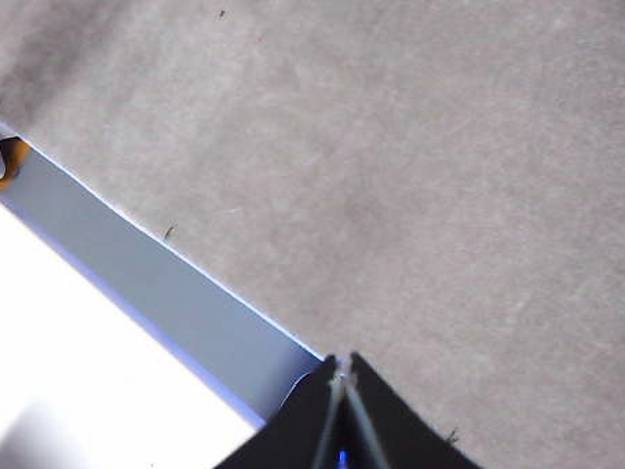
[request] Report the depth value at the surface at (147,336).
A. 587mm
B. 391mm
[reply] B.
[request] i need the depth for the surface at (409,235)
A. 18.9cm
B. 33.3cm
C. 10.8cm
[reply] B.
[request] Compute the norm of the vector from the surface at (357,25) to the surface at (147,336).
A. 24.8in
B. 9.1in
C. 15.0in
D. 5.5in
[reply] B.
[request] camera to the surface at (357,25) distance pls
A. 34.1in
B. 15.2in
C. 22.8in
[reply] B.
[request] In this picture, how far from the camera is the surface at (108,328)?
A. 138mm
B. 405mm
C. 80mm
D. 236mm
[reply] B.
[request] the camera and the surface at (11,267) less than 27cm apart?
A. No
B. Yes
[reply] A.
